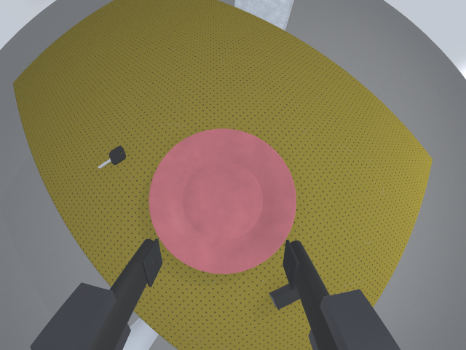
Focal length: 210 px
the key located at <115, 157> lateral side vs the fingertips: left
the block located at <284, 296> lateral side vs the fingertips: right
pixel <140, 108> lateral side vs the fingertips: left
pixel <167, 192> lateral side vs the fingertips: left
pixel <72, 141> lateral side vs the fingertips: left
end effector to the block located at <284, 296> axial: 68 millimetres
